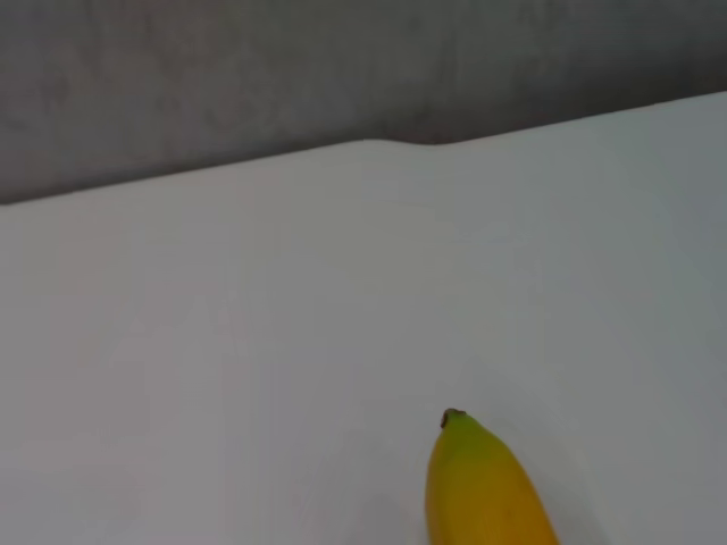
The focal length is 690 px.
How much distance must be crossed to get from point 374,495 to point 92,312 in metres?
0.18

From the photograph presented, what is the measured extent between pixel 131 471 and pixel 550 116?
1.102ft

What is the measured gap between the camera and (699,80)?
1.528 feet

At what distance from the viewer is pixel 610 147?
415 mm

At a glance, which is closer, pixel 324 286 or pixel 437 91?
pixel 324 286

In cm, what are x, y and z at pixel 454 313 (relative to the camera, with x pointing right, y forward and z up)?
(5.0, 34.8, -1.9)

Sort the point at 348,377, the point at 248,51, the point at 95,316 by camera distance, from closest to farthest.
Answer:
the point at 348,377
the point at 95,316
the point at 248,51

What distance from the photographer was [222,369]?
337mm

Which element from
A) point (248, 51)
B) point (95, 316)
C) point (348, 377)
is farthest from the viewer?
point (248, 51)

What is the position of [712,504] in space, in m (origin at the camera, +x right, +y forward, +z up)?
(0.144, 0.282, -0.093)

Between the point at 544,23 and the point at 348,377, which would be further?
the point at 544,23

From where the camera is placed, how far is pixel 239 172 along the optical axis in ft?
1.39

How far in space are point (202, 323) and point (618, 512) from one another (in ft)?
0.69

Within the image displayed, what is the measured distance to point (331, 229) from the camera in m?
0.39

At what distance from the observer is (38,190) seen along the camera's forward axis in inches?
17.00

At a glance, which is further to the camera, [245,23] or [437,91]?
[437,91]

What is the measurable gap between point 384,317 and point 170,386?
109 mm

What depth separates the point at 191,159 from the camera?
1.437 feet

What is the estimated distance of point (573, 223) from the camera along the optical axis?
38.0 cm

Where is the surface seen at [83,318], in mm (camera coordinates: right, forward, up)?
(-141, 362, -22)

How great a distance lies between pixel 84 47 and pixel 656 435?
1.139ft

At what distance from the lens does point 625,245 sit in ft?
1.20

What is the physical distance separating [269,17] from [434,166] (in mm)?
126
